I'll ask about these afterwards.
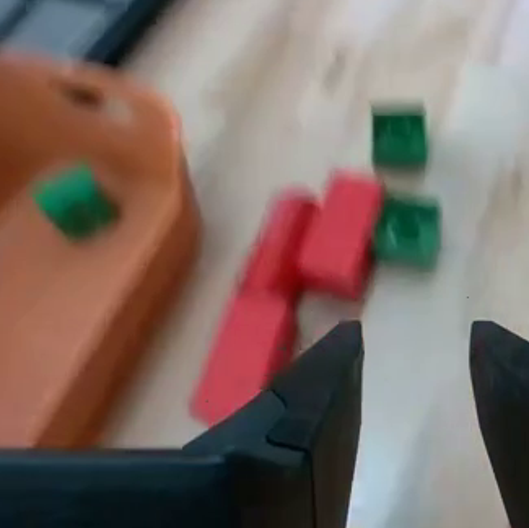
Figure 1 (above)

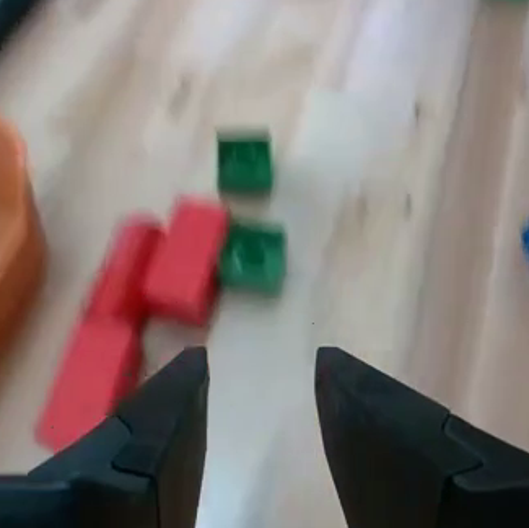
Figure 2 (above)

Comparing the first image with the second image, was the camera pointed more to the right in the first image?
no

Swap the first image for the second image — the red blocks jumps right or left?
left

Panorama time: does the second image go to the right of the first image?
yes

